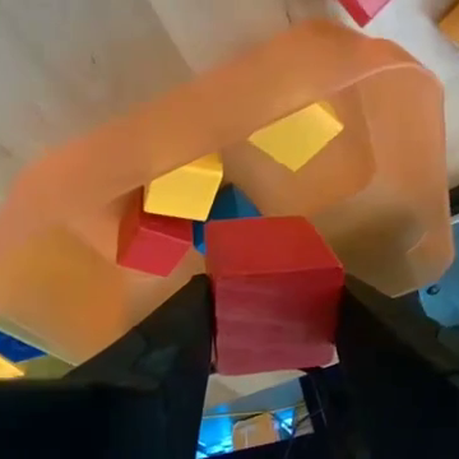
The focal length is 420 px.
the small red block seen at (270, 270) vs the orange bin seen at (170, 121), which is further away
The orange bin.
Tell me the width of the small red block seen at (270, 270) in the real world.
About 1.2 in.
